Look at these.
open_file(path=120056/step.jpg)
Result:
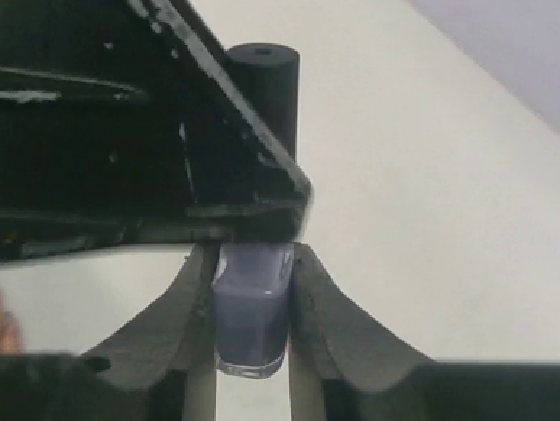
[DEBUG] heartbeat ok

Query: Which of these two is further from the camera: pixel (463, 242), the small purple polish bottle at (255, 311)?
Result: pixel (463, 242)
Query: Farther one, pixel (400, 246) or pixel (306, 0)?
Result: pixel (306, 0)
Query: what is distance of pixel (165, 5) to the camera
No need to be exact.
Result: 71 millimetres
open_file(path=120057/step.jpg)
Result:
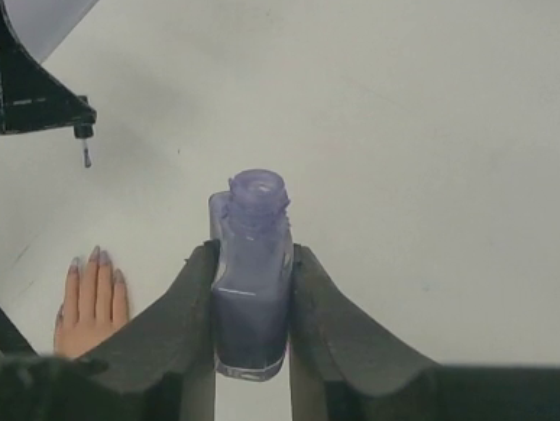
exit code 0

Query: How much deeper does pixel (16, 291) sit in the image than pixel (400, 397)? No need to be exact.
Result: 607 millimetres
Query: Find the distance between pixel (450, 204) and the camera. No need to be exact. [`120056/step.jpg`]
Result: 583 millimetres
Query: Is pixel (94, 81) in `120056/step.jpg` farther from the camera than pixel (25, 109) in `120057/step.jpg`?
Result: no
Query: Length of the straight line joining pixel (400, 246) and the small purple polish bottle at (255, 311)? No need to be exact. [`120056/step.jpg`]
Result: 446 millimetres
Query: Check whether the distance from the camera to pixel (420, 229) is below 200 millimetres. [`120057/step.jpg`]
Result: no
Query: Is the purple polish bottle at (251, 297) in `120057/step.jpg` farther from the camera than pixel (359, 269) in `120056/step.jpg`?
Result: no
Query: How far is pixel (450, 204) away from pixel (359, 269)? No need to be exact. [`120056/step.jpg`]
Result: 134 millimetres
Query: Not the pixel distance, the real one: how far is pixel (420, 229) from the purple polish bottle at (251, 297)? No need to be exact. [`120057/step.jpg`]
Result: 444 millimetres
